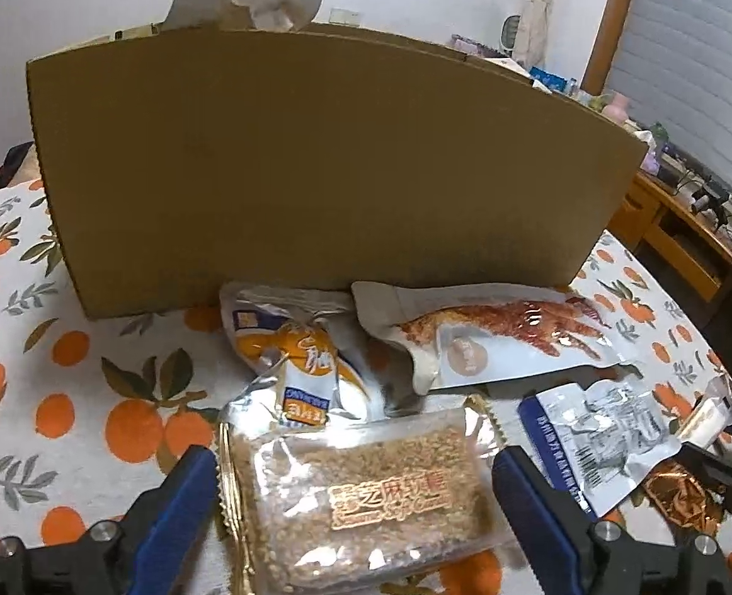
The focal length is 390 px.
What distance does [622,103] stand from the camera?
4.130 ft

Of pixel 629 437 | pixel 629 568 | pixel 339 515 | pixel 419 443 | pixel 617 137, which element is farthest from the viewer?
pixel 617 137

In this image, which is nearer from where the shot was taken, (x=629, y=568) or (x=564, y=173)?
(x=629, y=568)

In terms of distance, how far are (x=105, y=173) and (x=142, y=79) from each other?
0.121ft

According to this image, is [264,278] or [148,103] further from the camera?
[264,278]

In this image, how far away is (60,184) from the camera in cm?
10.5

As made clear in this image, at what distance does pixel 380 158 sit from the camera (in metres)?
0.146

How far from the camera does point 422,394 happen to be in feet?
0.479

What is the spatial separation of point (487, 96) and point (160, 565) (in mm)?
182

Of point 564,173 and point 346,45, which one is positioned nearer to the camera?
point 346,45

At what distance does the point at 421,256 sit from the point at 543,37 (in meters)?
2.204

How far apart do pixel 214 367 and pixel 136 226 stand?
0.217ft

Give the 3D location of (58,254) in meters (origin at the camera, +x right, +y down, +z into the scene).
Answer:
(-0.185, -0.033, 0.181)

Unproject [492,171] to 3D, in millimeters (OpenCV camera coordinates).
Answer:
(57, -59, 165)

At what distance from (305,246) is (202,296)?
0.053 metres

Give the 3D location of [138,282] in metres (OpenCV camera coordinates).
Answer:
(-0.099, -0.009, 0.148)

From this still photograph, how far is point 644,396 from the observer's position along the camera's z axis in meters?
0.162

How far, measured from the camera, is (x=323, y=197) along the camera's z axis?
15.1 centimetres

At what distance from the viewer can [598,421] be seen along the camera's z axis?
14.8cm

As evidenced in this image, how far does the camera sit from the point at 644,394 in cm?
16.4

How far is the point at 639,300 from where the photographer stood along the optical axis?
28.2cm

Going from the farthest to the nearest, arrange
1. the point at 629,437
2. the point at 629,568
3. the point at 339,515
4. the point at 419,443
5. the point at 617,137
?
the point at 617,137 → the point at 629,437 → the point at 419,443 → the point at 339,515 → the point at 629,568

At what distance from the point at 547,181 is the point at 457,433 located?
135 mm
